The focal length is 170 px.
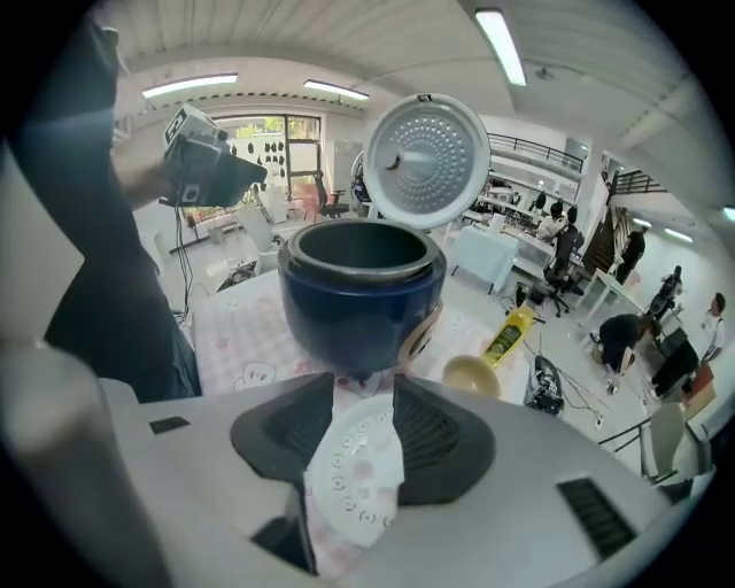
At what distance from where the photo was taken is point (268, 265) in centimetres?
127.8

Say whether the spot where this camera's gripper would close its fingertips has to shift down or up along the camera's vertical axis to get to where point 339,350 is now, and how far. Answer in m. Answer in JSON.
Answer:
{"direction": "down", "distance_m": 0.026}

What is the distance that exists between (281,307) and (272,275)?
188mm

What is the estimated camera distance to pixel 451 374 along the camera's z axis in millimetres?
303

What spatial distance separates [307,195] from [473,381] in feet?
14.56

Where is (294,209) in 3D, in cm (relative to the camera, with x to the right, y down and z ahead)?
(-185.5, -212.3, 400.2)

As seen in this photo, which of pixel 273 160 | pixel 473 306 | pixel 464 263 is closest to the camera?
pixel 473 306

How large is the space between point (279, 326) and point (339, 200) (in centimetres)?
355.3

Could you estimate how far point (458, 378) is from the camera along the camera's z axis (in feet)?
0.99

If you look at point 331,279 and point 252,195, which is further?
point 252,195

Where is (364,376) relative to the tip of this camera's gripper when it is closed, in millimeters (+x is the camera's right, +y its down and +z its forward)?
(3, 111, 212)

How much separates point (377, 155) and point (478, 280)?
229.6cm

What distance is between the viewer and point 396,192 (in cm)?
35.0

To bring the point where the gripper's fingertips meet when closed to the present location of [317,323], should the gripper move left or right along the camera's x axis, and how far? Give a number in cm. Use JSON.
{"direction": "left", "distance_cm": 5.4}

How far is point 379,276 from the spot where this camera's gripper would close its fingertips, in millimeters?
106

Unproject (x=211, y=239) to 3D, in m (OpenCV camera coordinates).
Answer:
(-3.323, -1.133, 2.882)

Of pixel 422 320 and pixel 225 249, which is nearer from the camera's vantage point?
pixel 422 320

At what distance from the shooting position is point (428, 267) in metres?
0.22

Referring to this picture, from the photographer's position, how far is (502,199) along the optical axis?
7.393 feet

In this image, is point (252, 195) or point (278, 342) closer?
point (278, 342)

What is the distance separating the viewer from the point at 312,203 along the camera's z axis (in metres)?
3.63

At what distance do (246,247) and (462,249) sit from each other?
3.45 m

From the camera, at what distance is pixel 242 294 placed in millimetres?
487

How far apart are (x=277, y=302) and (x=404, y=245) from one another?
38.4cm

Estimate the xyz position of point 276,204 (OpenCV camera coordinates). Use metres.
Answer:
(-2.181, -2.101, 3.623)

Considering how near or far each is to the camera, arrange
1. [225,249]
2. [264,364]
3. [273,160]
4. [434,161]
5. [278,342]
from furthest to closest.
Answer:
[273,160], [225,249], [278,342], [264,364], [434,161]

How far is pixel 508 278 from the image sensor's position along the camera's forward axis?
220.3 cm
